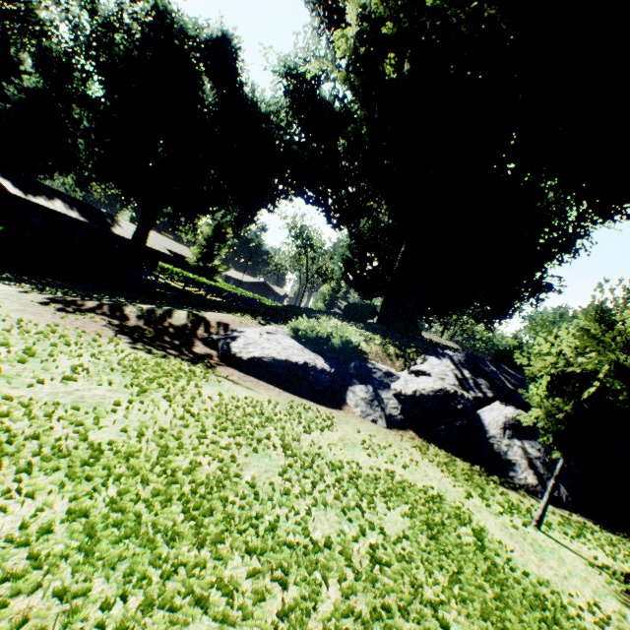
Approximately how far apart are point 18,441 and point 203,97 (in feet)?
113

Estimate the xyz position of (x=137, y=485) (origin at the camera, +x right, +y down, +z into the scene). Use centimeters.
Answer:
(-189, 181, 335)

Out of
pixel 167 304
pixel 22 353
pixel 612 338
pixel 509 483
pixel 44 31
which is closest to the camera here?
pixel 22 353

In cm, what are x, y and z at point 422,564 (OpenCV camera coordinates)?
(130, 302, 381)

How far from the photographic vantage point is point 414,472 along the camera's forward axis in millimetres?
6625

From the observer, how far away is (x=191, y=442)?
447cm

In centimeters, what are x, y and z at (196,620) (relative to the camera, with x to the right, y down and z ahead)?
(-85, 220, 227)

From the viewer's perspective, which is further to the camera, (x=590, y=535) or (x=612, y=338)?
(x=590, y=535)

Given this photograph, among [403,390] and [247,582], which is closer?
[247,582]

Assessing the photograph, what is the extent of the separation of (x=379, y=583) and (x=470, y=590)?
3.89 feet

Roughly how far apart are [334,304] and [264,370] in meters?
64.9

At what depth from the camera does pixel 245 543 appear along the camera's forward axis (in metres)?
3.12

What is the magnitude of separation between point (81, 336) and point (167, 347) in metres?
2.14

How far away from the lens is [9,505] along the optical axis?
2600 millimetres

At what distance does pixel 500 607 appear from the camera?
3.48 m

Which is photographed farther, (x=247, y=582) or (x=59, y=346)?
(x=59, y=346)

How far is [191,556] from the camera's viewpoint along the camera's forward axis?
2754mm

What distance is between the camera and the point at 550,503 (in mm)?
7949

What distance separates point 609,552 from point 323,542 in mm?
6535

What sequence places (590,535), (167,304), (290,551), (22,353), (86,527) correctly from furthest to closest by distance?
(167,304) > (590,535) > (22,353) > (290,551) > (86,527)

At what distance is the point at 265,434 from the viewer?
5.71 m

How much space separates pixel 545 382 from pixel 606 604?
3.14m

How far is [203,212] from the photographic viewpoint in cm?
4625
